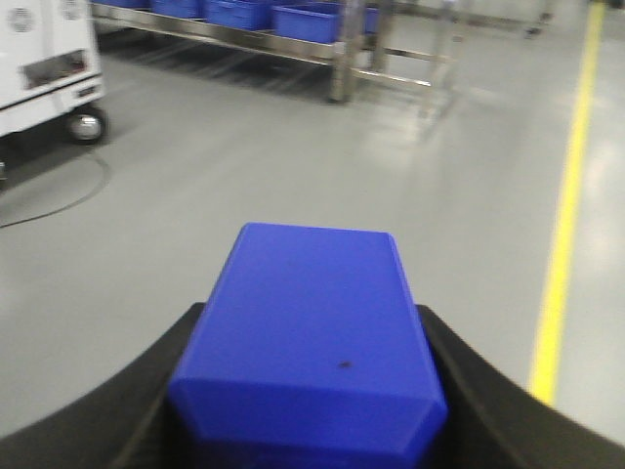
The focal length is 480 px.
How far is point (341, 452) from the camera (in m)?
0.08
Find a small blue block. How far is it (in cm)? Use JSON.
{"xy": [305, 371], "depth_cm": 8.6}
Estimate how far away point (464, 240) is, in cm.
183.1
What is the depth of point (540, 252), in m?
1.79
